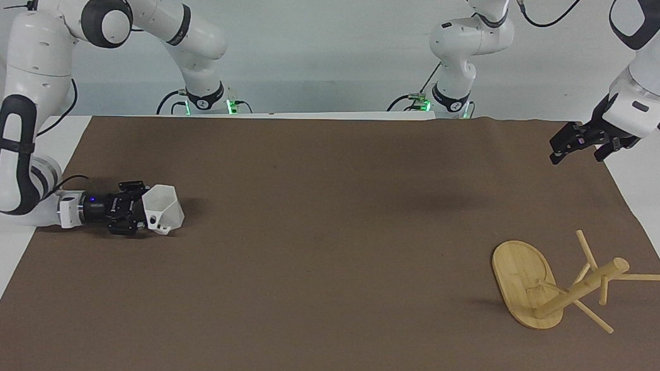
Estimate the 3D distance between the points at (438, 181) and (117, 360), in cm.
89.9
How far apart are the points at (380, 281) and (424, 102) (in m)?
0.763
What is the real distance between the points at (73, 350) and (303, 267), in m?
0.520
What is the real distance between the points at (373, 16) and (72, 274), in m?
1.420
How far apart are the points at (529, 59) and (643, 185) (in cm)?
93.3
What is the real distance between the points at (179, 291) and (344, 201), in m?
0.470
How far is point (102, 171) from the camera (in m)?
1.105
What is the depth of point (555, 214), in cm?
104.7
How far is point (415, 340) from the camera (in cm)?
85.0
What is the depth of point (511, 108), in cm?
206.2
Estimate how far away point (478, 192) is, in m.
1.079
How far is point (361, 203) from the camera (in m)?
1.056
